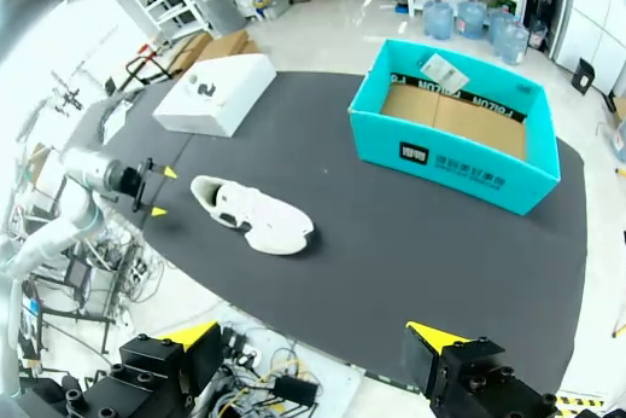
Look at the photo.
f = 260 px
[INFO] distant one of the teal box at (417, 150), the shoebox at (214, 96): The shoebox.
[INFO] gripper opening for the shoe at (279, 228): 0.09 meters.
